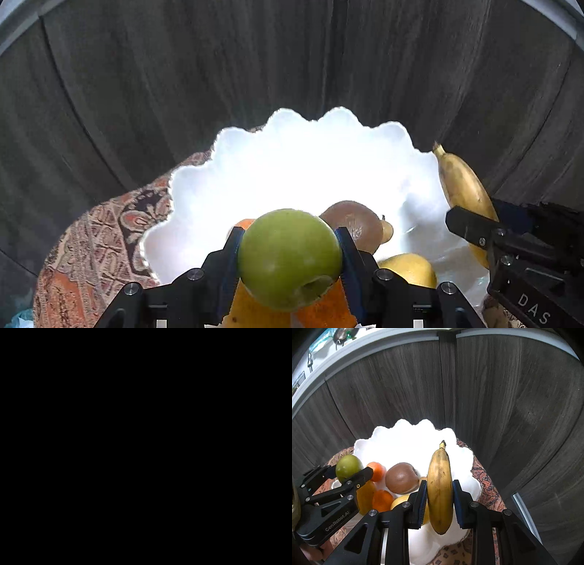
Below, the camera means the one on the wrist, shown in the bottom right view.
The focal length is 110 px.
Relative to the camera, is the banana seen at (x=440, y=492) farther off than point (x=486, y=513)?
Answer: Yes
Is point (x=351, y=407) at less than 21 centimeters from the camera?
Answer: No
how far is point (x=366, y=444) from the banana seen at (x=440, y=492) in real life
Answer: 227 millimeters
